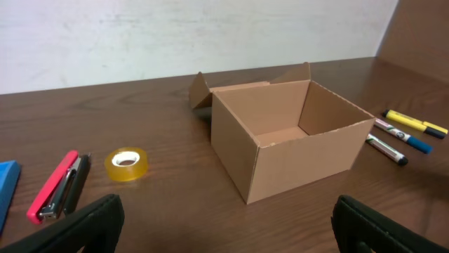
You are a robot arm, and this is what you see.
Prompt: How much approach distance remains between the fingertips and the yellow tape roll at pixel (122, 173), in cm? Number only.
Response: 17.8

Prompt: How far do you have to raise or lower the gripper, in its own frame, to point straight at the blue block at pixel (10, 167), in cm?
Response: down by 10.2

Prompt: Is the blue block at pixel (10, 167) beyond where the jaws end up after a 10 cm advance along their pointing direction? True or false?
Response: true

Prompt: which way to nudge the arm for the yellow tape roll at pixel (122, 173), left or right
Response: left

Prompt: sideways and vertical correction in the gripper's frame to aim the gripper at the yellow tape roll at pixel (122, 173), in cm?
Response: left by 14.1, then down by 12.0

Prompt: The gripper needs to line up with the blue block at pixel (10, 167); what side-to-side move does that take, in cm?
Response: left by 27.7

